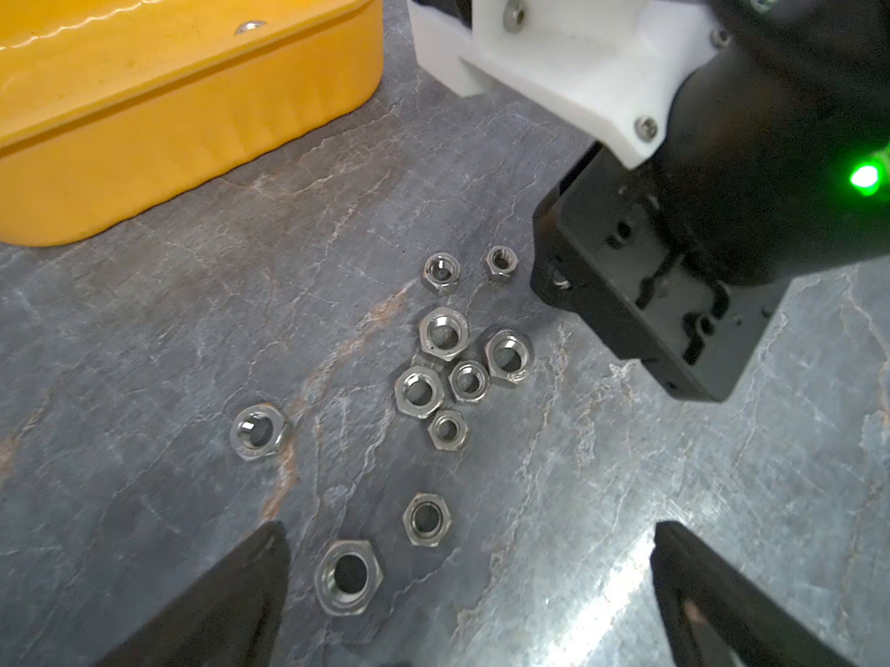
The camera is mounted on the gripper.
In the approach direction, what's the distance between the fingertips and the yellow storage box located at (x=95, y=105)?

9.7 centimetres in the pointing direction.

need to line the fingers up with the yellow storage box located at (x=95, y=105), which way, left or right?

Going by the photo, left.

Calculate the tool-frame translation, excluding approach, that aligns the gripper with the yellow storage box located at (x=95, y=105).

Move the gripper 13.7 centimetres to the left and 9.5 centimetres up.

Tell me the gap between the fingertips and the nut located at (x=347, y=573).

About 8.6 centimetres from the nut located at (x=347, y=573).

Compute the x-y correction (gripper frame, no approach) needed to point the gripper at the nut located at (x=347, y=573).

To line the gripper up with the nut located at (x=347, y=573) in its own frame, it should move 4.8 centimetres to the left and 6.4 centimetres down.

